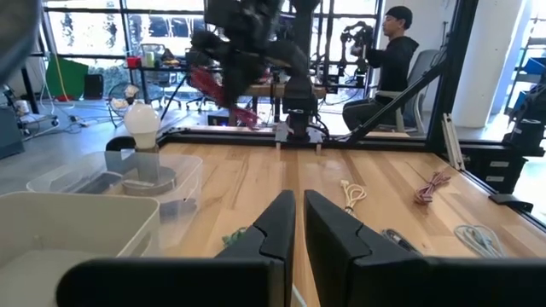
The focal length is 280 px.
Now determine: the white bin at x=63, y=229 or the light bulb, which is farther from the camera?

light bulb

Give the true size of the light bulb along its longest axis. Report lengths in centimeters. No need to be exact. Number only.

8

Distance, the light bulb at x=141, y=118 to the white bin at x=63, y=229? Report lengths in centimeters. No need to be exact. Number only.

21

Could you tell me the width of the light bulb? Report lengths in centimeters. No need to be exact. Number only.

5

